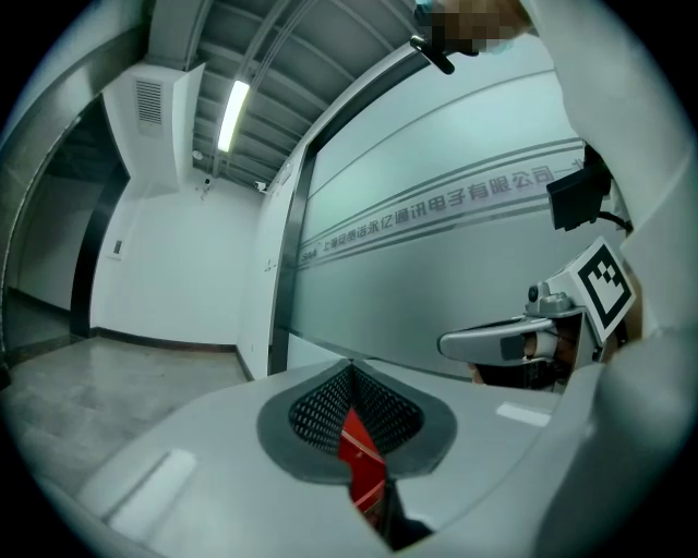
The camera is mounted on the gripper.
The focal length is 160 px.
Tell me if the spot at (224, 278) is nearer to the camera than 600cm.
yes
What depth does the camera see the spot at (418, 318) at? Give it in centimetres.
46.9cm
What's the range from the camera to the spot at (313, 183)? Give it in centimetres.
122.2cm
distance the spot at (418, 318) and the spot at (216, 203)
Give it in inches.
131.5in
